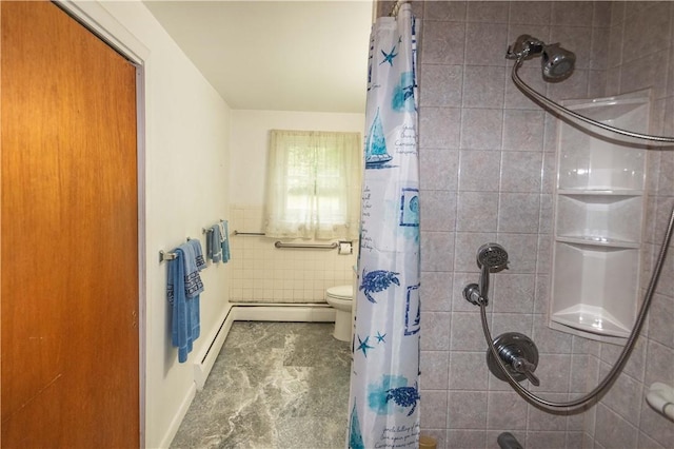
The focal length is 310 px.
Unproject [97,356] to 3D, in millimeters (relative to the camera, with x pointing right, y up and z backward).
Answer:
(-869, -479, -1115)

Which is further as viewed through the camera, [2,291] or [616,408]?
[616,408]

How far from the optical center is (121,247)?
4.06 ft

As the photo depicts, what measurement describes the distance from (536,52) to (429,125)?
394 millimetres

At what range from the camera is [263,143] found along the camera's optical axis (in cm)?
320

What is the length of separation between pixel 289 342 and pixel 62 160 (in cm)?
233

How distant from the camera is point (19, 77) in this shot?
0.78 m

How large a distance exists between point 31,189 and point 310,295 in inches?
106

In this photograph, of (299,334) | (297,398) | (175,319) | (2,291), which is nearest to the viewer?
(2,291)

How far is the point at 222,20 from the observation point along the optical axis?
5.02 feet

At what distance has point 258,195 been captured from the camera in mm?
3246

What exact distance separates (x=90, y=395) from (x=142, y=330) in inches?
13.0

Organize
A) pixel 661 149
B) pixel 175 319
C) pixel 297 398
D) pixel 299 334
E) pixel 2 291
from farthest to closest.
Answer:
pixel 299 334 > pixel 297 398 > pixel 175 319 > pixel 661 149 > pixel 2 291

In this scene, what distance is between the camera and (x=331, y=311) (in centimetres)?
327

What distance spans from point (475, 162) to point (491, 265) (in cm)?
36

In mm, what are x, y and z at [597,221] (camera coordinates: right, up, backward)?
(906, 9, -1069)

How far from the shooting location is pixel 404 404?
1011 millimetres

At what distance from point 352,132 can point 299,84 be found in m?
0.90

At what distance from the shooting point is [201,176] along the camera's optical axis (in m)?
2.21

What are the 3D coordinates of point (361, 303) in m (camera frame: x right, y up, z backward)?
(0.08, -0.26, -1.01)

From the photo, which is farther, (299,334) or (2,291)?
(299,334)

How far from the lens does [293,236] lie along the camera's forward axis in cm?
318

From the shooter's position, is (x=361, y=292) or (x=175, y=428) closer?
(x=361, y=292)
